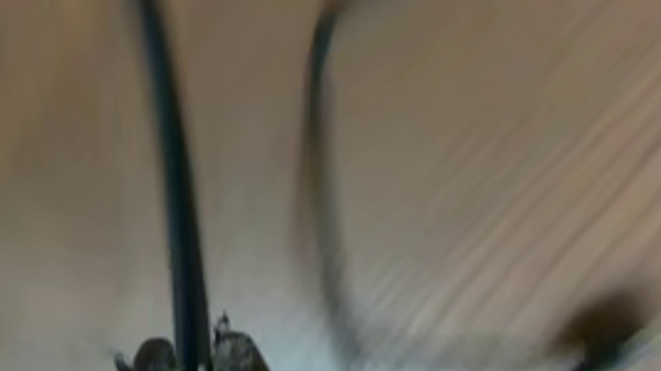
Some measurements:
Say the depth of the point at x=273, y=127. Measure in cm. 21.7
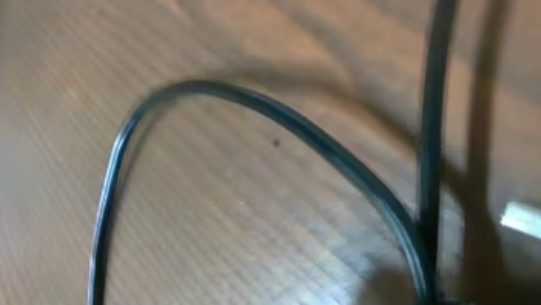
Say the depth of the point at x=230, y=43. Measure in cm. 15.0
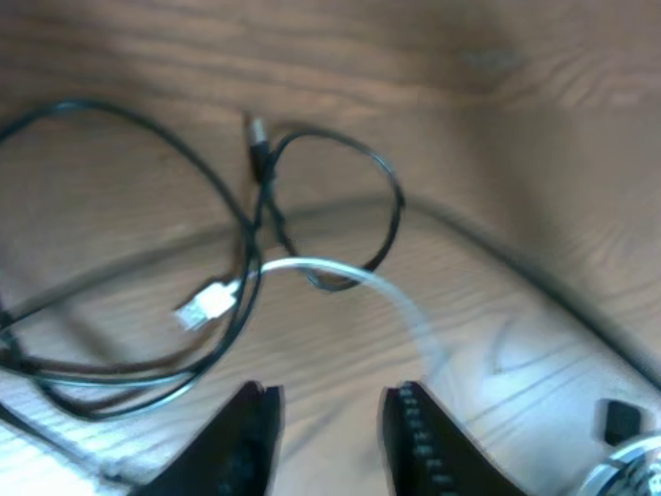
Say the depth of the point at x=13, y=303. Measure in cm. 18.6
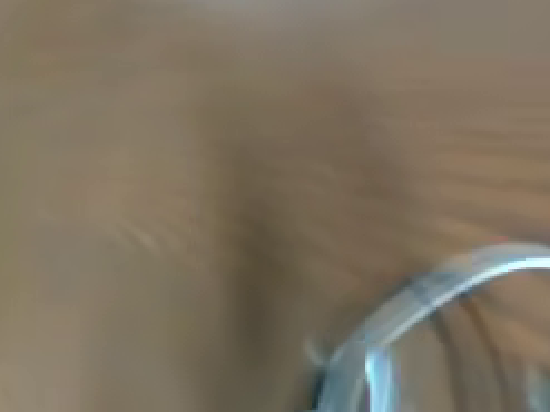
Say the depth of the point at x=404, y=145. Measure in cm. 31.4
